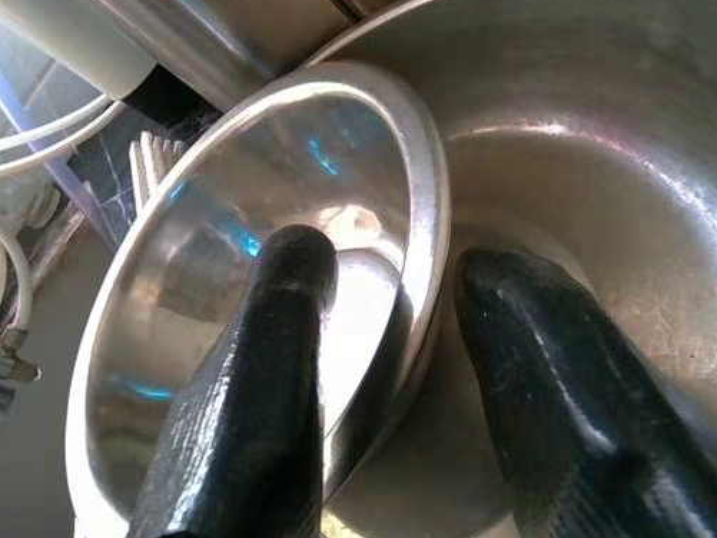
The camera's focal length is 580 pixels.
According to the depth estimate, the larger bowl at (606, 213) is 135 mm from the camera.
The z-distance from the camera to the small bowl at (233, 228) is 178 mm.
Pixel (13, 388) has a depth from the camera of 276 mm.
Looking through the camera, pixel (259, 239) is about 176 mm away.
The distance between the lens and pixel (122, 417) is 151 mm.
